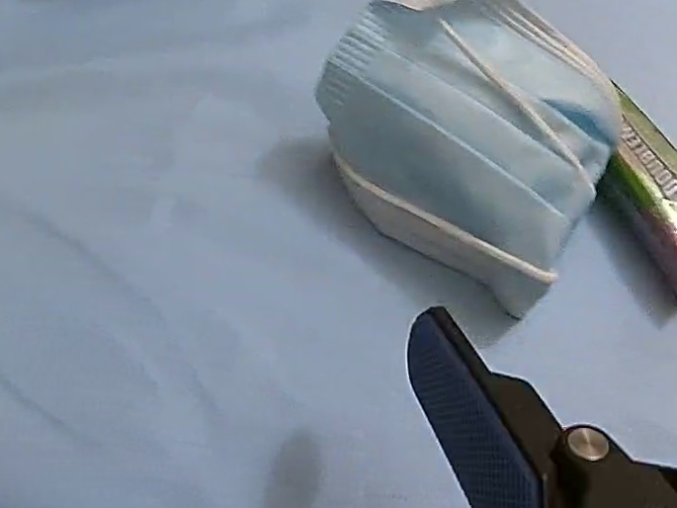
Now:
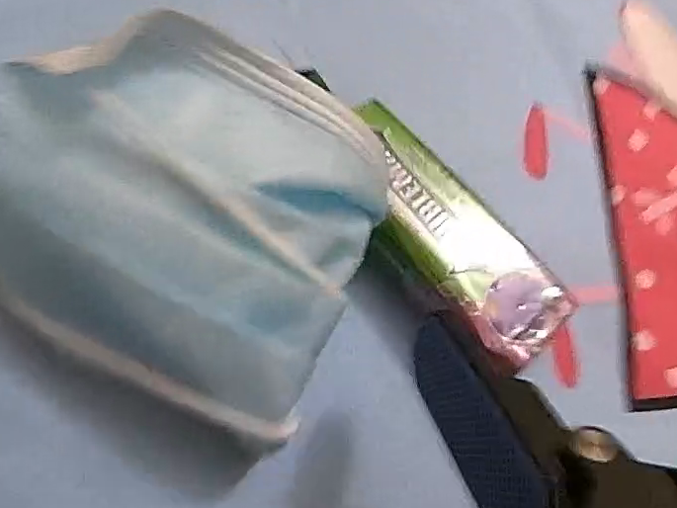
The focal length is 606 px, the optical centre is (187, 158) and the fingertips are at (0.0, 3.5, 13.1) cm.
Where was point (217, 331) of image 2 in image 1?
[516, 191]
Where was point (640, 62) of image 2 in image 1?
out of view
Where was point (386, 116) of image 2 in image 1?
[616, 89]
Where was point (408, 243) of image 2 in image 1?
[630, 177]
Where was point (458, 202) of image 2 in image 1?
[667, 156]
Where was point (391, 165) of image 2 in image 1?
[621, 120]
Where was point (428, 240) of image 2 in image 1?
[644, 177]
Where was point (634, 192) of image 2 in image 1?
out of view
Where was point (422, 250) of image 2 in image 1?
[640, 183]
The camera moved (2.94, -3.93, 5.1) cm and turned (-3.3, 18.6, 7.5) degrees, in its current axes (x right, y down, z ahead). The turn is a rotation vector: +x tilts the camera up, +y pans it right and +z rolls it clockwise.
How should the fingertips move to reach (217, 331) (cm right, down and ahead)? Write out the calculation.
In image 1: (516, 191)
Lens distortion: noticeable, but triangulation still works here
With the camera's turn undone = (516, 191) rotated by (3.3, -18.6, -7.5) degrees = (292, 128)
Shift in y = 128 − 331 = -203 px
Pixels from centre = 128 − 158 = -30 px
Depth = (focal length × move down − pixels from centre × move ahead) / shift = (606 × (-3.93) − (-30) × 5.1) / (-203) = (-2381.58 − (-153)) / (-203) = -2228.58 / (-203) = 11.0 cm
Right of the camera = (x − centre x) × depth / focal length = (217 − 187) × 11.0 / 606 = 0.5 cm
Down from the camera = (y − centre y) × depth / focal length = (331 − 158) × 11.0 / 606 = 3.1 cm
From the fingertips = (right, down, depth) − fingertips = (0.5, 3.1, 11.0) − (0.0, 3.5, 13.1) = (0.5, -0.4, -2.1) cm
Is that point where the fingertips would close? yes
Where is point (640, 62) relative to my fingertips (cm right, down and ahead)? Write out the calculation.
In image 1: out of view, so can't triangulate
Depth ≈ 20.0 cm
Right of the camera ≈ 19.0 cm
Down from the camera ≈ -4.0 cm
From the fingertips = (right, down, depth) − fingertips = (19.0, -4.0, 20.0) − (0.0, 3.5, 13.1) = (19.0, -7.5, 6.9) cm
Is that point where the fingertips would close? no
